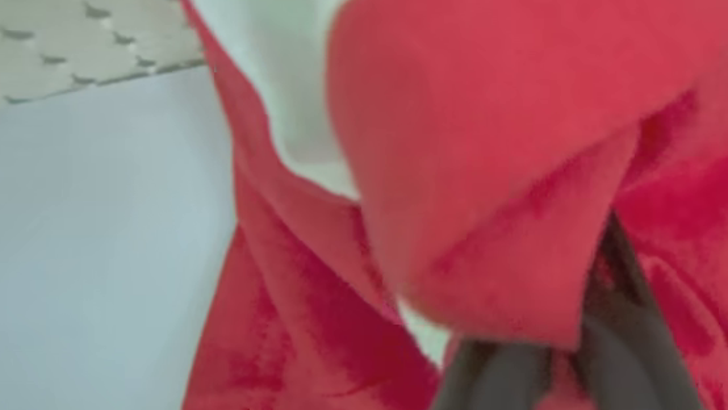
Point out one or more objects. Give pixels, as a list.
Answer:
- red clothing (523, 86)

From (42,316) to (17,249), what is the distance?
0.049 ft

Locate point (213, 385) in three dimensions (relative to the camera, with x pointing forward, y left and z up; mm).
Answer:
(150, 30, -37)

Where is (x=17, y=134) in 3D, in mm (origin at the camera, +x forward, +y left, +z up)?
(153, 69, 15)

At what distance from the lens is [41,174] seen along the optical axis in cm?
15.5

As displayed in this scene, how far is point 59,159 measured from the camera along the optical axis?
0.508ft

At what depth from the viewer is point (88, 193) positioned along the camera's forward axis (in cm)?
15.7

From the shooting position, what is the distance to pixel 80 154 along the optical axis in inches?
6.12

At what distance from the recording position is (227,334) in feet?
0.49

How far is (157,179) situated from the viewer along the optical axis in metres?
0.16

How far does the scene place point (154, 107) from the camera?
157 mm

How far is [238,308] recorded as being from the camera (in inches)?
5.89
